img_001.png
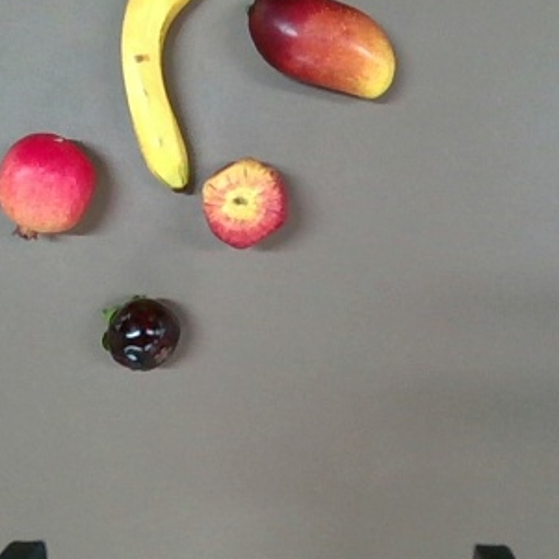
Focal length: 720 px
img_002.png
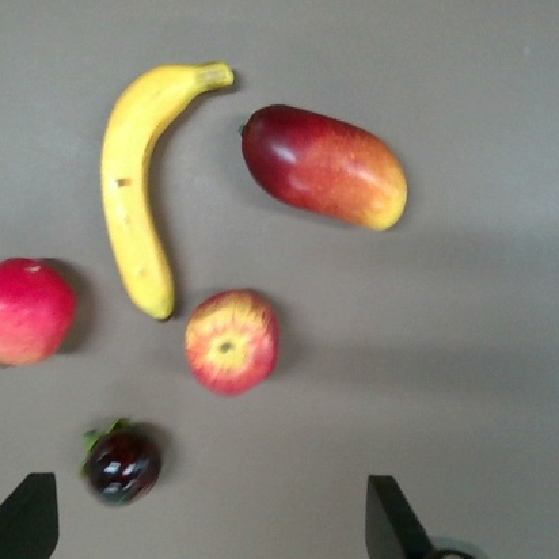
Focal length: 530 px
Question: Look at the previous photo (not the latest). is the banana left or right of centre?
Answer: left

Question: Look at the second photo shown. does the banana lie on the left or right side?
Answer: left

